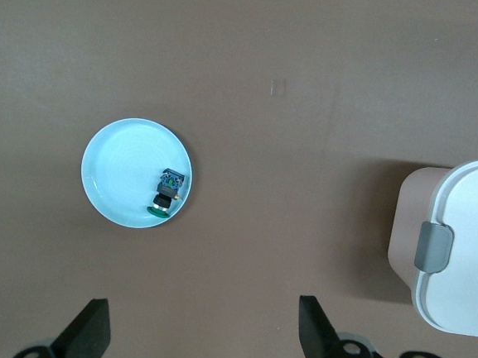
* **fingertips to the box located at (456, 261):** 39.5 cm
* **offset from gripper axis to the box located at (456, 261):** right: 30.6 cm; down: 6.3 cm
